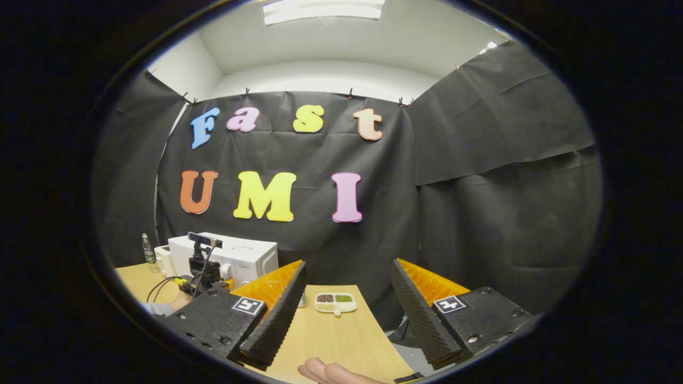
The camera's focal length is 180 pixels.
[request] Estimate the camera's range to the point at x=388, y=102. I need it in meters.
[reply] Close to 1.156 m.
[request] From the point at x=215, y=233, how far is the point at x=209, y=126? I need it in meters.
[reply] Close to 0.847 m.
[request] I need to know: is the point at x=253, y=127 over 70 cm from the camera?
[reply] yes
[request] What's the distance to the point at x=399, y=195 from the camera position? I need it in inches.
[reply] Approximately 39.4 in.
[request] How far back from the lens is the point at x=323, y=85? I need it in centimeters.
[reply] The camera is 123.1 cm from the point at x=323, y=85.
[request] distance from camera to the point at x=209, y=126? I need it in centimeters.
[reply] Close to 85.6 cm.
